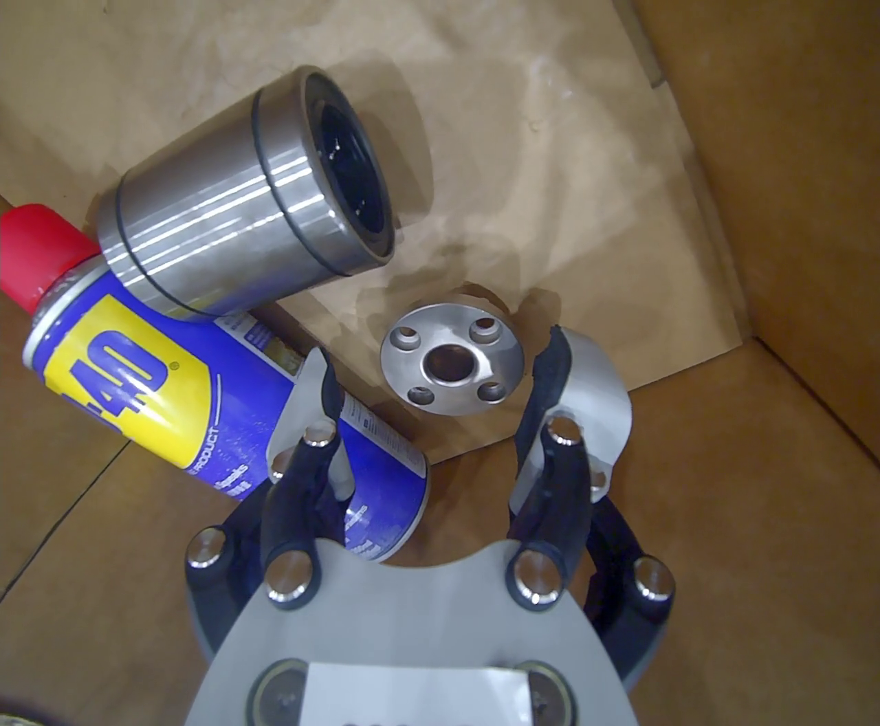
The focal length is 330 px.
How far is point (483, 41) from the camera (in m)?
0.091
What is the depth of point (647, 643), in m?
0.060
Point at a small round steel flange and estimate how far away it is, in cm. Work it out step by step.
Position in the image: (451, 359)
Edge pixels: (392, 388), (511, 329)
Size in the image = √((511 - 392)² + (388 - 329)²) = 133 px
Physical size ≈ 5.5 cm
Distance from the camera = focal length × physical size / size in the image = 330 × 5.5 / 133 = 13.6 cm
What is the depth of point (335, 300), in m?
0.145
